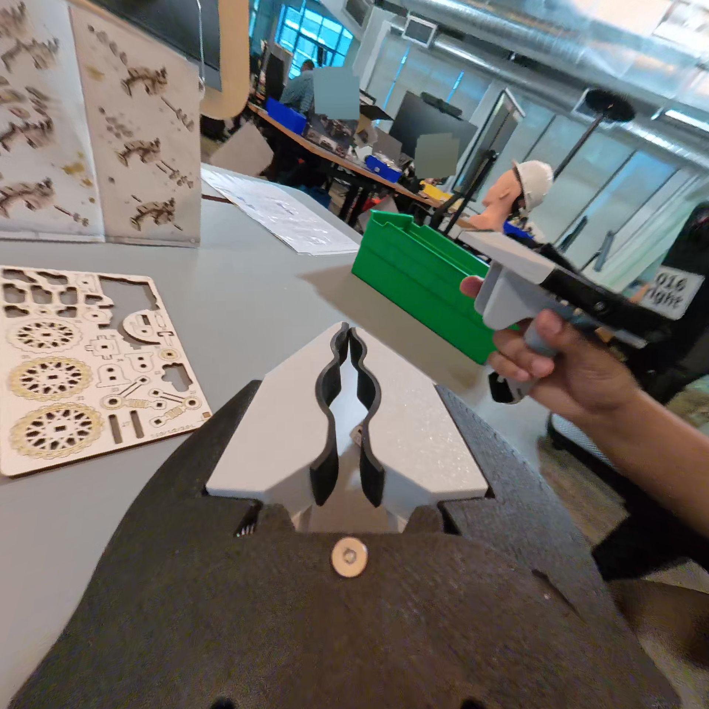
- Can you estimate how far point [330, 521] is from point [629, 473], in cm? Just the number.
= 28.2
- Depth to point [330, 521], please. (in cm) Just the number.
= 18.1
- So how far away from us is point [509, 356] in this picture, in cm? Just the number.
= 25.5
- For this image, determine the depth of point [17, 447]. (in cm) Just the number.
= 13.9
- How far away from the viewer does point [240, 13] sit, in cm? Just the number.
= 32.6
- Which of point [203, 209] and point [664, 512] is at the greater distance from the camera?
= point [203, 209]
- Tell me the distance from the viewpoint to point [629, 473]. (in cm) Just the number.
= 27.3
